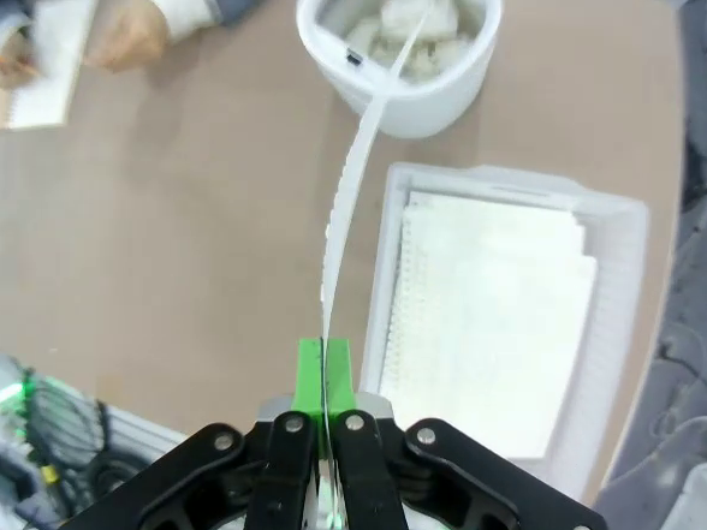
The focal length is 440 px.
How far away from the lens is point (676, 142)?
1.136ft

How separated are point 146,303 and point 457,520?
0.451m

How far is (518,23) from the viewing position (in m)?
0.368

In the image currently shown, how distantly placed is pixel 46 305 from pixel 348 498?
589 mm

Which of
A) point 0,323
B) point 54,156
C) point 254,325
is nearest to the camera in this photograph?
point 254,325

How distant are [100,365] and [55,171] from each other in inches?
10.30

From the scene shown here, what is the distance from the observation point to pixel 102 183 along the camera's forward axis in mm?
460

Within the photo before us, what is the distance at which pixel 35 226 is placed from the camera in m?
0.488

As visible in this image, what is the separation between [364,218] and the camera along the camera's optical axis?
0.407 metres

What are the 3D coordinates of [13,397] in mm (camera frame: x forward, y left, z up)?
(646, 672, -259)

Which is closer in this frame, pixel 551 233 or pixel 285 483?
pixel 285 483

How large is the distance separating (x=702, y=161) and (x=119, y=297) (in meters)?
1.615

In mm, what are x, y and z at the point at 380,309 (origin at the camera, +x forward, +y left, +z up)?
(394, -24, -40)

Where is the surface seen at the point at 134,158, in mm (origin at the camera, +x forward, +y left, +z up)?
(450, 253, 123)

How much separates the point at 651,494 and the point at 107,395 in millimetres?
1718

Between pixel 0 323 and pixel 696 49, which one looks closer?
pixel 0 323

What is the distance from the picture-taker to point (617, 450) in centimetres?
37.4

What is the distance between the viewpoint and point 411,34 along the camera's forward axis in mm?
314

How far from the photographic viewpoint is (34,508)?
2.330 ft

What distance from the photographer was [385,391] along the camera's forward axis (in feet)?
1.309

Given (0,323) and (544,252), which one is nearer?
(544,252)

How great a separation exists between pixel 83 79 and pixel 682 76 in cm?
71.5

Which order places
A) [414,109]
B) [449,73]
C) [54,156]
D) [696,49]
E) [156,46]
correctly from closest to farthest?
[449,73] < [414,109] < [156,46] < [54,156] < [696,49]
